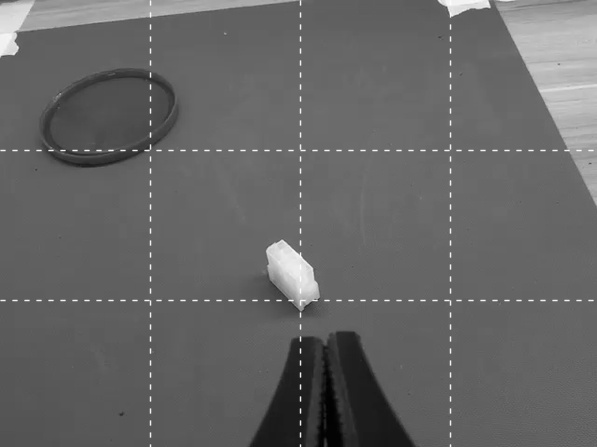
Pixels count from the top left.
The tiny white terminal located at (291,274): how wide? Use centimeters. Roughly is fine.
3

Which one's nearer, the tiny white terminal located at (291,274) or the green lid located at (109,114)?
tiny white terminal

